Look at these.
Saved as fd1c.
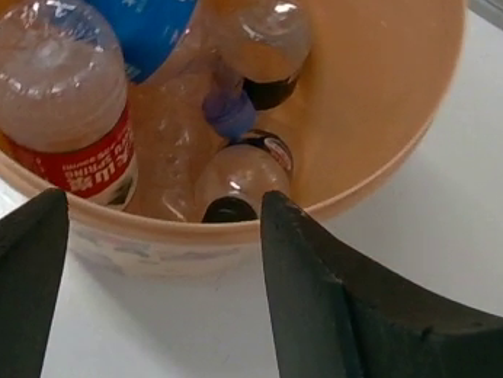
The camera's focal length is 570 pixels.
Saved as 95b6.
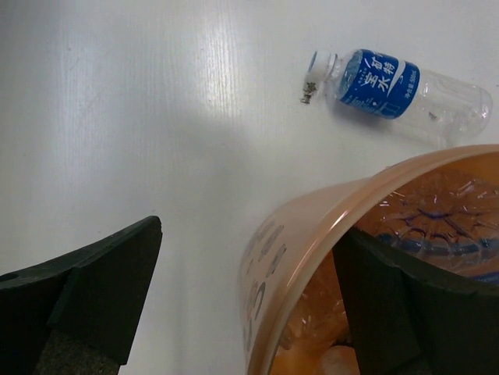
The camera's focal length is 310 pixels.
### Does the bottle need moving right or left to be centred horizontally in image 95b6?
left

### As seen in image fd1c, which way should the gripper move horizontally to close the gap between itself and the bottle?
left

